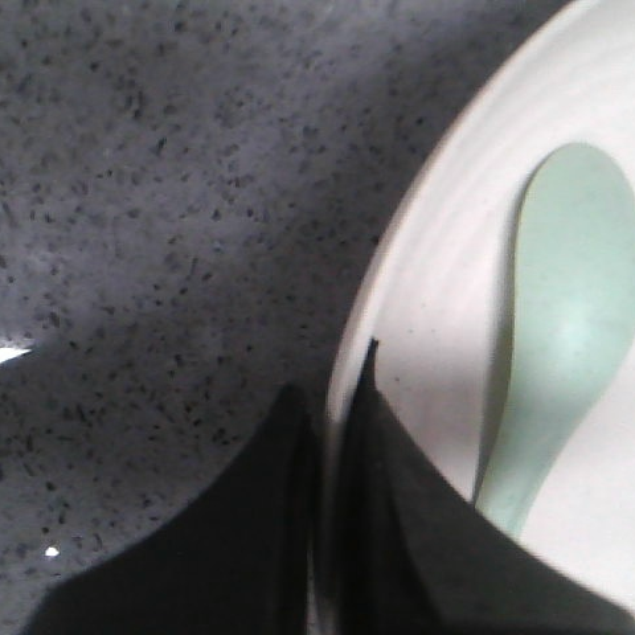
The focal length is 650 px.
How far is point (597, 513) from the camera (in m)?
0.185
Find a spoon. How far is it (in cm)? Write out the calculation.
Location: (581, 250)
Opposite edges: (549, 468), (596, 150)
Span in pixels = √((596 - 549)² + (468 - 150)²) = 321 px
Physical span ≈ 8.5 cm
Distance = focal length × physical span / span in pixels = 650 × 8.5 / 321 = 17.2 cm
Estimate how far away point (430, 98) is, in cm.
16.5
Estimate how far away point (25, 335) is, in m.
0.144
